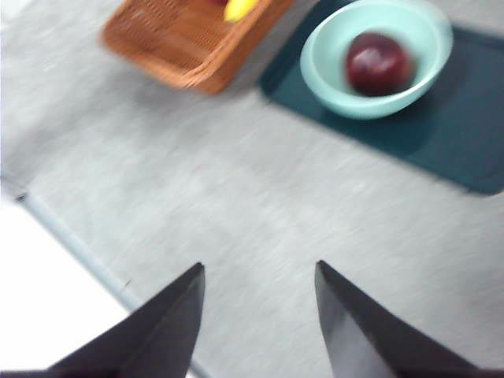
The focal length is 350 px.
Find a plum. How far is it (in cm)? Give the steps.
Position in the image: (378, 64)
Opposite edges: (344, 64), (414, 64)
Size in pixels = 414 - 344 = 70 px
Actual size ≈ 6.2 cm
Depth = focal length × actual size / size in pixels = 350 × 6.2 / 70 = 31.0 cm
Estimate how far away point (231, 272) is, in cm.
33.5
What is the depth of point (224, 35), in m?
0.456
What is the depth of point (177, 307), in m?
0.092
